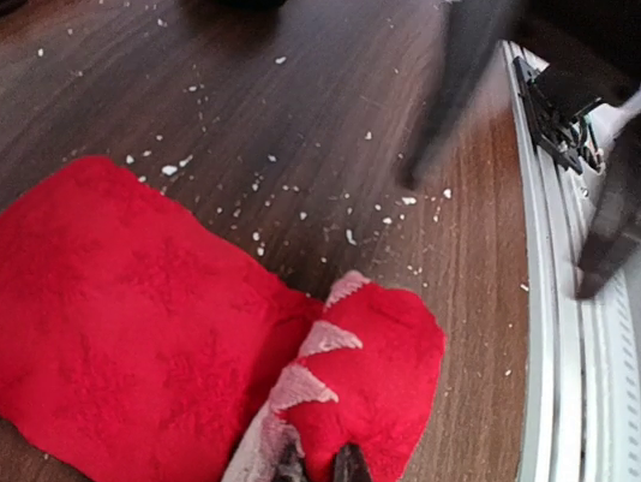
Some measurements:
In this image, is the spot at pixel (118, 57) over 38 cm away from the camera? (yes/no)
No.
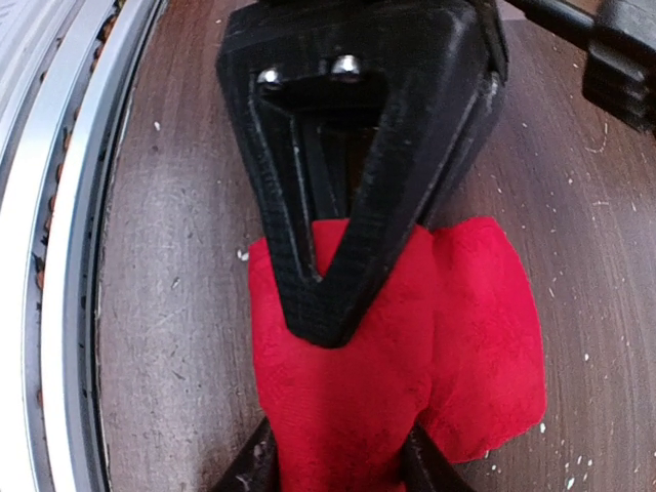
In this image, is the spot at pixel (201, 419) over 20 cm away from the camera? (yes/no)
No.
